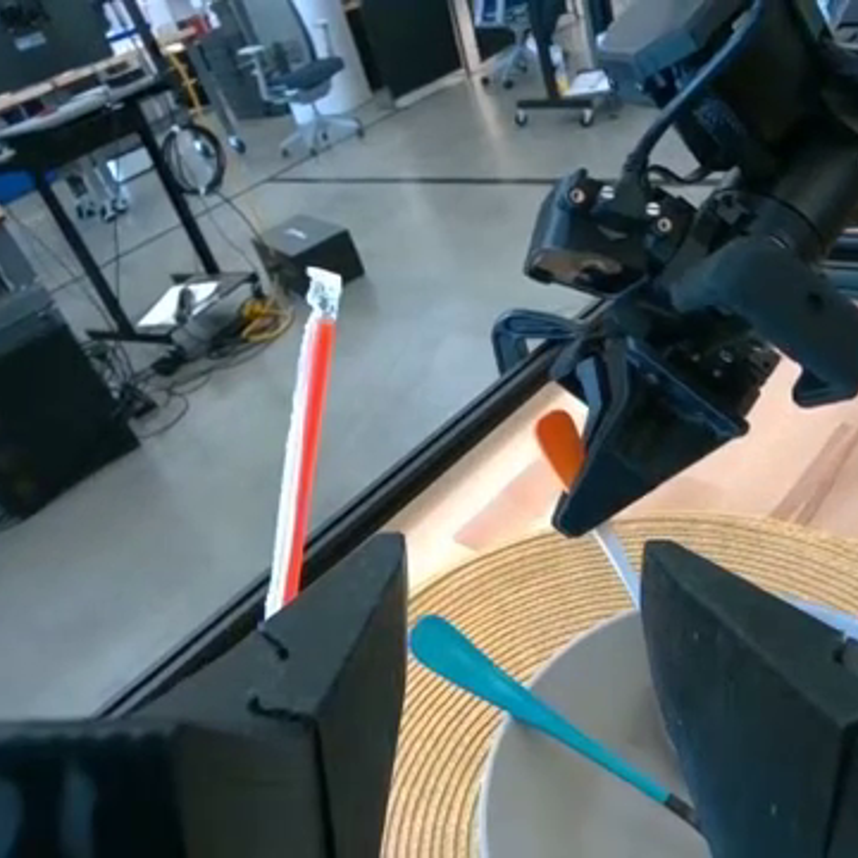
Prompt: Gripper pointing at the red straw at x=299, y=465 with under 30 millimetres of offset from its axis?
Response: No.

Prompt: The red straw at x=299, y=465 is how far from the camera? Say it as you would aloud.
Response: Two hundred twenty-six millimetres.

